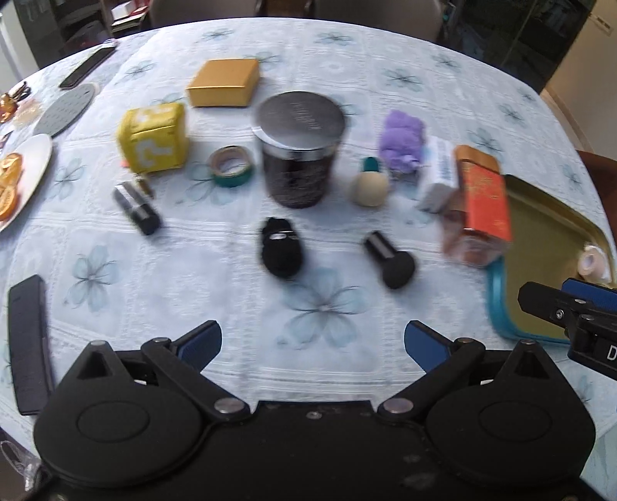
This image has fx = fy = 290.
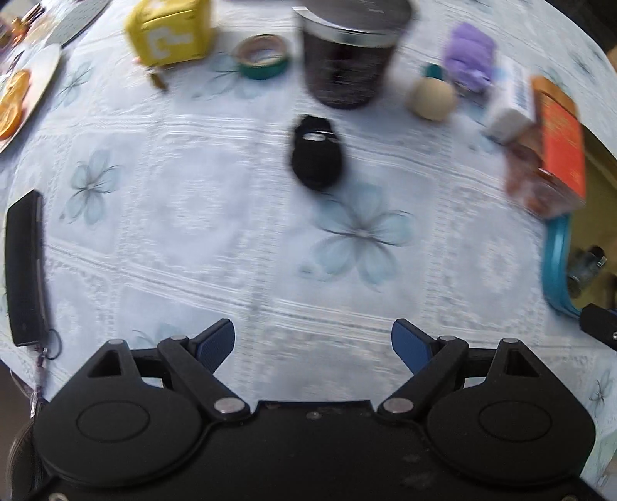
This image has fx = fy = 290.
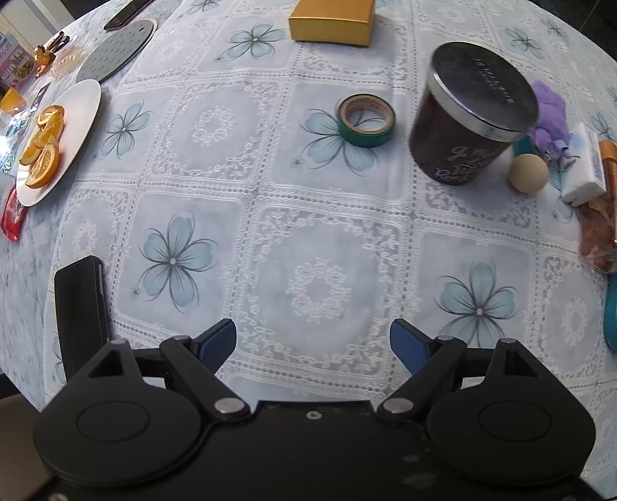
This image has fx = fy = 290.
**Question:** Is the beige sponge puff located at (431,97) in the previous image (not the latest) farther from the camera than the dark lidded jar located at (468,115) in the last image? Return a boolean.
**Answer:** True

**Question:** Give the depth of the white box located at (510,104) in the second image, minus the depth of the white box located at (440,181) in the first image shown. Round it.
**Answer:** -10 centimetres

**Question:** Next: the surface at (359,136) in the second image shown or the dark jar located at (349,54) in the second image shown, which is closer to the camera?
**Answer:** The dark jar located at (349,54) in the second image shown

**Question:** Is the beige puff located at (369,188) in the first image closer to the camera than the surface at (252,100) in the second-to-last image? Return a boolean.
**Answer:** False

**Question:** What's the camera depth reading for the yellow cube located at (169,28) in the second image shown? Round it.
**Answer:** About 17 centimetres

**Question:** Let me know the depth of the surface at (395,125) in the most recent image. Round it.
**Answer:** About 22 centimetres

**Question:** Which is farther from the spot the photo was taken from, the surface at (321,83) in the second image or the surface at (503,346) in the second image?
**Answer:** The surface at (321,83) in the second image

